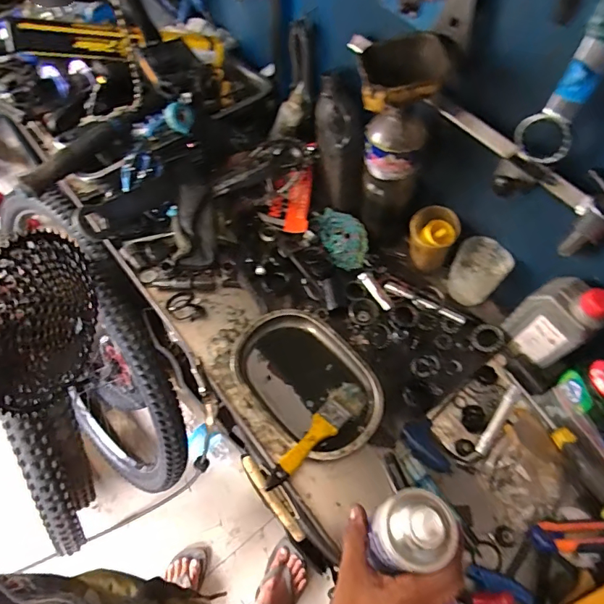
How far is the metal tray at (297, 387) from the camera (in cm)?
61.0
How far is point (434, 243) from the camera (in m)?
0.643
